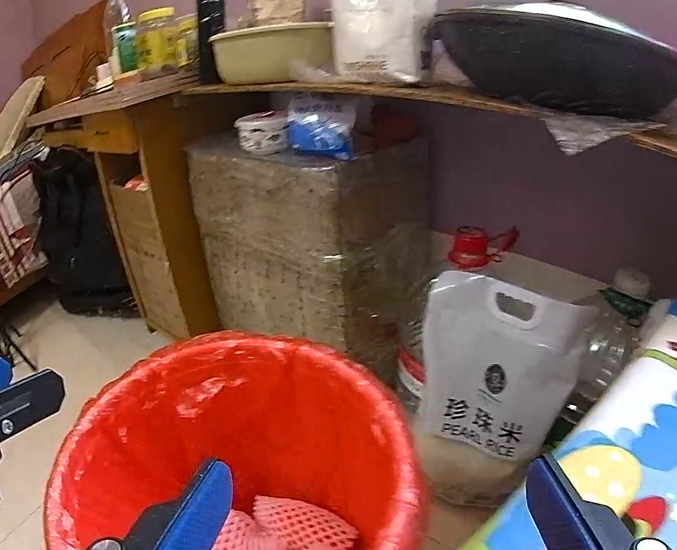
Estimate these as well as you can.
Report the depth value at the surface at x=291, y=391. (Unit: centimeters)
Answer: Along the camera's viewing axis, the surface at x=291, y=391 is 35.6 cm out.
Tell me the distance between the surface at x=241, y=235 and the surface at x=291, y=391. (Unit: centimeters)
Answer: The distance separating the surface at x=241, y=235 and the surface at x=291, y=391 is roughly 51.0 cm.
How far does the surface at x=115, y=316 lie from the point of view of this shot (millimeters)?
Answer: From where the picture was taken, the surface at x=115, y=316 is about 1324 mm away.
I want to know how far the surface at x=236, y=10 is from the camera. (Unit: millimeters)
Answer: In this image, the depth of the surface at x=236, y=10 is roughly 761 mm.
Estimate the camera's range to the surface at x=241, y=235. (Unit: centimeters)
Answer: From the viewpoint of this photo, the surface at x=241, y=235 is 81.3 cm away.
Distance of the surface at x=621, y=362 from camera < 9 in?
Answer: No
